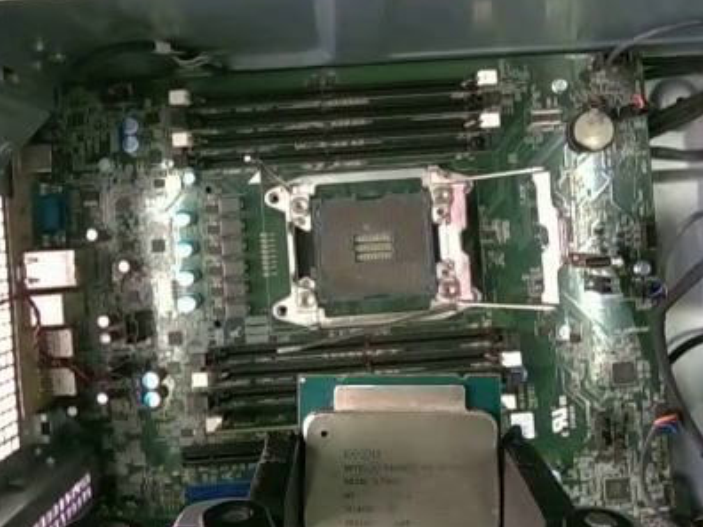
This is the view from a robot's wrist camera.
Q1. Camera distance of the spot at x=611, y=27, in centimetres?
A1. 31 centimetres

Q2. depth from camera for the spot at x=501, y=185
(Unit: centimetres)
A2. 35 centimetres

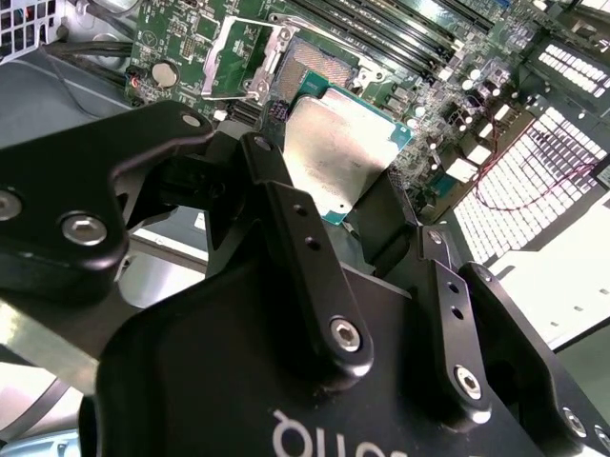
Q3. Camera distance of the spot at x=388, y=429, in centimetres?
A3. 7 centimetres

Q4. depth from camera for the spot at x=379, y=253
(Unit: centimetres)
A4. 14 centimetres

